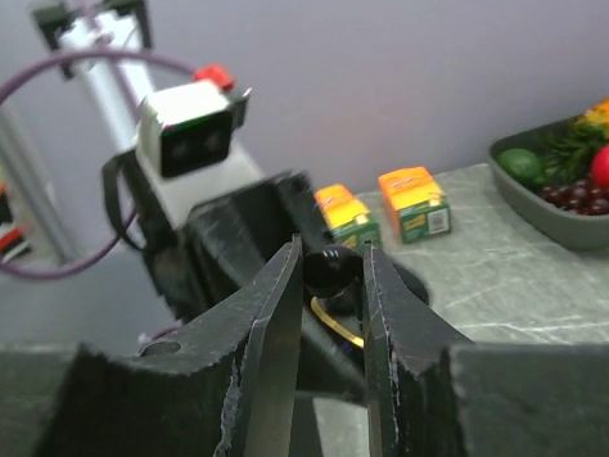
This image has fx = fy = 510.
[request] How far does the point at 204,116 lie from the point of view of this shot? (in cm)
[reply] ~24.9 cm.
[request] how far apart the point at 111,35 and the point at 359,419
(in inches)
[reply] ~16.1 in.
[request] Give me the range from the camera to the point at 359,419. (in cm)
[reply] ~48.6 cm.
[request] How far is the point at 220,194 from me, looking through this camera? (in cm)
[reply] ~27.8 cm.
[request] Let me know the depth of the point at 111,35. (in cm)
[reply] ~42.8 cm.
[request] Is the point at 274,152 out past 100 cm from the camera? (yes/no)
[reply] No.
